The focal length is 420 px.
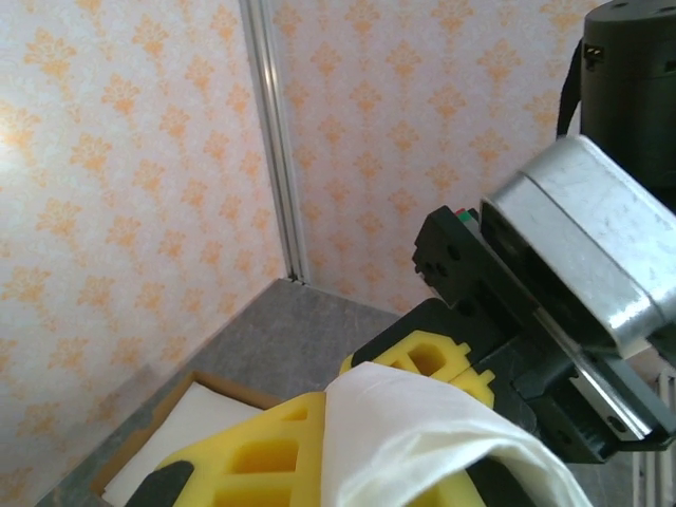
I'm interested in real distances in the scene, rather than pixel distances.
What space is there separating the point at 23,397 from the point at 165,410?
0.608 ft

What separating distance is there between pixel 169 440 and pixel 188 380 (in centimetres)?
9.8

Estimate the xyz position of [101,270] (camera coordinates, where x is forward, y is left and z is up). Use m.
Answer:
(0.607, 0.340, -0.024)

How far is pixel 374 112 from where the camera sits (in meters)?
0.706

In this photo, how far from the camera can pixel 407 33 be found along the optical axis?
2.010 ft

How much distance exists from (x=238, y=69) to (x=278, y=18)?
0.357ft

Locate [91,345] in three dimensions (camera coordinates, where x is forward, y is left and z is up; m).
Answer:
(0.622, 0.364, -0.138)

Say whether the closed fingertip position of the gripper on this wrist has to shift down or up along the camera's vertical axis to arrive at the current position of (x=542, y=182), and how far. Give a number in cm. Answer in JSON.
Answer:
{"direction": "up", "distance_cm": 5.2}

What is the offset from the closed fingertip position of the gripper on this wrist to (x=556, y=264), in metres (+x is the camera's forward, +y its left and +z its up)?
(0.000, -0.049, 0.032)

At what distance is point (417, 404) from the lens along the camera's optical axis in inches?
2.92

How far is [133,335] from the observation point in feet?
2.231

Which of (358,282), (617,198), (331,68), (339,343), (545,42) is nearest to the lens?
(617,198)

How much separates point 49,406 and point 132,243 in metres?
0.257

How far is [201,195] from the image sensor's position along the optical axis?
73.1 centimetres

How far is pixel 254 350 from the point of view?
78.9cm

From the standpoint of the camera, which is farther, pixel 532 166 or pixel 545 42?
pixel 545 42

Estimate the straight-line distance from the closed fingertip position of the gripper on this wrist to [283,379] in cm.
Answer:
66.3

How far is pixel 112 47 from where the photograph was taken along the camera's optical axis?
1.768 feet

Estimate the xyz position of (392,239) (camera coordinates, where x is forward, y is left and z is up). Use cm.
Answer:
(82.8, -11.8, 3.0)

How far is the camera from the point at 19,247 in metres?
0.507

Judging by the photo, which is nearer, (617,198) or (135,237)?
(617,198)

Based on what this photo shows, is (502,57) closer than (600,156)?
No

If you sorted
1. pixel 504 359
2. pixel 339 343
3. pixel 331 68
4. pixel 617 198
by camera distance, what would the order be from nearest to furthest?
1. pixel 617 198
2. pixel 504 359
3. pixel 331 68
4. pixel 339 343

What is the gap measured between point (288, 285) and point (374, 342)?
0.815 m

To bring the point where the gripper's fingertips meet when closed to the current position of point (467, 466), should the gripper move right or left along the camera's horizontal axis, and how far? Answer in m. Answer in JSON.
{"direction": "right", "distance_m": 0.018}

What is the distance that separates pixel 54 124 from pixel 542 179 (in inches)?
22.95

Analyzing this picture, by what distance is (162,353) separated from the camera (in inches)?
29.17
